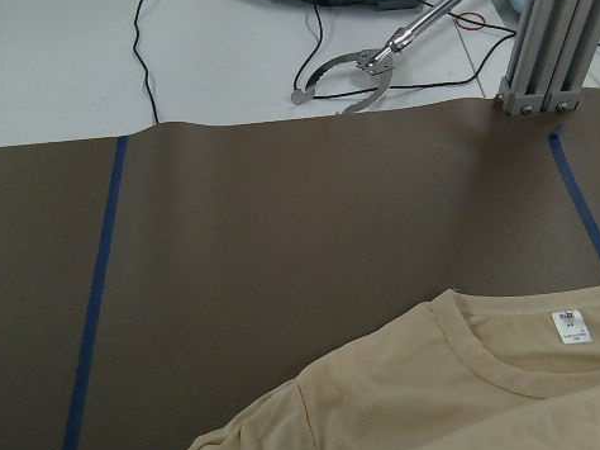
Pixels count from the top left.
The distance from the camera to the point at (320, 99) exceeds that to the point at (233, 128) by 18 centimetres.
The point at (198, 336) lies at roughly 43 centimetres from the camera.
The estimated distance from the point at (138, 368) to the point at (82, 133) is 42 centimetres.
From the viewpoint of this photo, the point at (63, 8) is 93 centimetres away.
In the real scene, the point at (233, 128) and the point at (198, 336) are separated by 23 centimetres, point to point.
